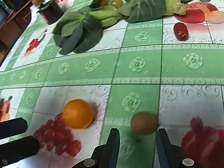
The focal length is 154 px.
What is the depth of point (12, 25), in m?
0.968
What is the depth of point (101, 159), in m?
0.082
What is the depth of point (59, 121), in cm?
18.4
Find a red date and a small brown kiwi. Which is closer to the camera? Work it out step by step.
Red date: pixel (181, 31), depth ≈ 18.0 cm
Small brown kiwi: pixel (143, 122), depth ≈ 13.4 cm
Comparison: 13.4 < 18.0
Closer: small brown kiwi
